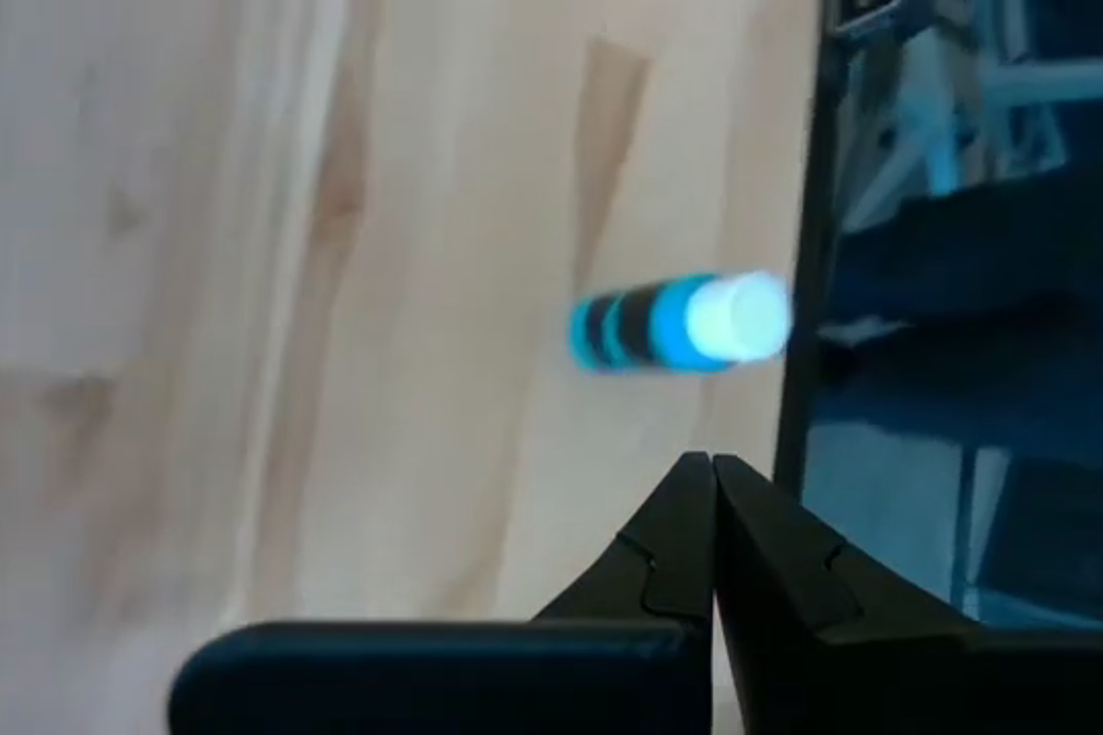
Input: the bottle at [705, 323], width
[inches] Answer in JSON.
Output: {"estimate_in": 1.3}
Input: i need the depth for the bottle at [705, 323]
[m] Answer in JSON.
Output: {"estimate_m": 0.214}
